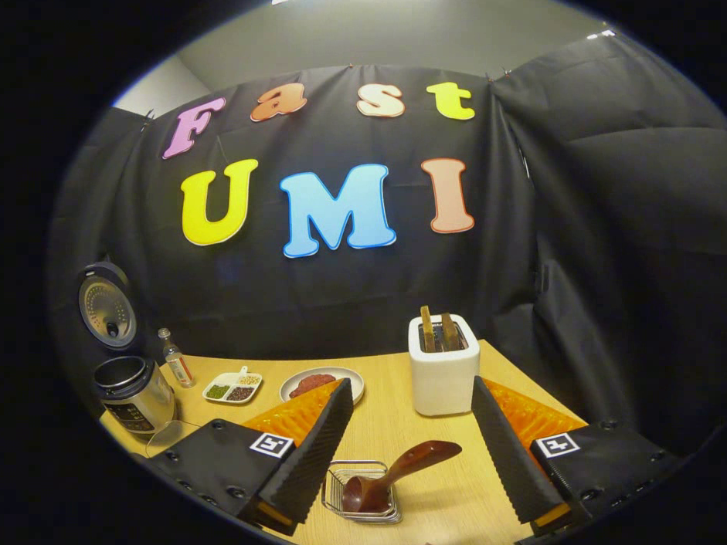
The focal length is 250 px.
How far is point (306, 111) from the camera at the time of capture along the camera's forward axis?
77.9 cm

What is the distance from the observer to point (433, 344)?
1.259ft

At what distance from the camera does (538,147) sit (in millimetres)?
654

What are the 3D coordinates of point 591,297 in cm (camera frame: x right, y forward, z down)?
(70.3, 52.6, 8.8)

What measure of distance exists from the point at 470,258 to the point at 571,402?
2.365 ft

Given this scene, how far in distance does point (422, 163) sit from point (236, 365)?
1043 millimetres

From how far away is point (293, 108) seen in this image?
77.5 centimetres

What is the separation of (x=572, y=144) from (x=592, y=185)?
187mm

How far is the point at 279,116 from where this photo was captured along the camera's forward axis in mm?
769

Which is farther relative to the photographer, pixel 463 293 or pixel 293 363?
pixel 463 293

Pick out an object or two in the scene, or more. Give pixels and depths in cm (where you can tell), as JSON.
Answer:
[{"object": "dark wooden spoon", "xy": [400, 470]}, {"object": "white toaster", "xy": [444, 366], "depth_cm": 34.8}, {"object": "small bottle", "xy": [178, 367]}, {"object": "cooker", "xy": [134, 393]}, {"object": "small wire holder", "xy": [361, 501]}]

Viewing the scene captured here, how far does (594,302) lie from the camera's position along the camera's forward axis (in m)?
0.511

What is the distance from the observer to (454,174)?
0.835 metres

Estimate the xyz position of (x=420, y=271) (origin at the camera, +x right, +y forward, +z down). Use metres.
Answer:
(0.200, 0.854, -0.005)

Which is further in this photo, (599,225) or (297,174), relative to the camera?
(297,174)

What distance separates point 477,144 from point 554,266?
25.96 inches

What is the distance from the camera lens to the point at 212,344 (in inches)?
31.74
